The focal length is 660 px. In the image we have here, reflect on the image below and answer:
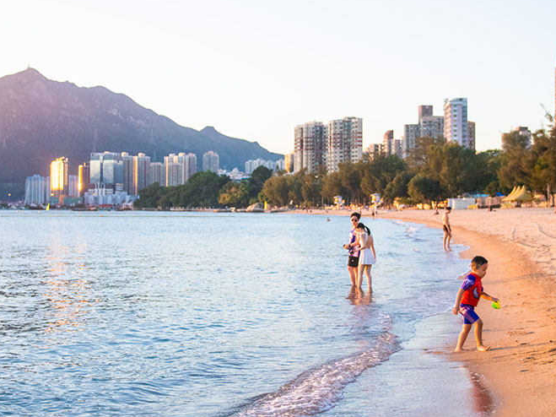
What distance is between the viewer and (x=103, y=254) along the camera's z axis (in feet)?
117

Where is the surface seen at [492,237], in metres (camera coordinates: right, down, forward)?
(10.95, 1.49, 32.89)

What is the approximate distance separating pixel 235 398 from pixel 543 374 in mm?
3249

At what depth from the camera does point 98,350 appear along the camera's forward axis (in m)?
10.1

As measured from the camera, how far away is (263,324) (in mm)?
11872

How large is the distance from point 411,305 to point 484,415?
752 centimetres

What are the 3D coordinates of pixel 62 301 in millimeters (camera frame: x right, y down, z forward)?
(-5243, 2281, 16450)

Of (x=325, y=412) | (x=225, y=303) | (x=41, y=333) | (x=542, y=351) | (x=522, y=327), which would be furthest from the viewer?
(x=225, y=303)

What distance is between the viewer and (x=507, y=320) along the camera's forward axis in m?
10.2

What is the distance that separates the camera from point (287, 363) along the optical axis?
8.67m

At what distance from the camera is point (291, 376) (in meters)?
7.97

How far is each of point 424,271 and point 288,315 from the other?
846 centimetres

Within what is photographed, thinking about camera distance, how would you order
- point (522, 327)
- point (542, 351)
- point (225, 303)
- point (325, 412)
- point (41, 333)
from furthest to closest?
1. point (225, 303)
2. point (41, 333)
3. point (522, 327)
4. point (542, 351)
5. point (325, 412)

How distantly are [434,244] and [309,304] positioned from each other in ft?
70.4

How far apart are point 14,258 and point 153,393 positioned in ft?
92.5

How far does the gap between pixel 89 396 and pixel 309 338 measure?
12.6 feet

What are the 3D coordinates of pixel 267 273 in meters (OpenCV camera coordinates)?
(-0.35, 2.17, 21.84)

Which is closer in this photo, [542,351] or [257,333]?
[542,351]

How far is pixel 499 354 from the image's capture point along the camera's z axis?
7982 millimetres

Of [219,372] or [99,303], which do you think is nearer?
[219,372]

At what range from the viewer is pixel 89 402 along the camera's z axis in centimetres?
720

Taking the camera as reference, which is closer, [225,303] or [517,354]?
[517,354]

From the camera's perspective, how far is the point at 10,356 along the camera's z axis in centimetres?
984
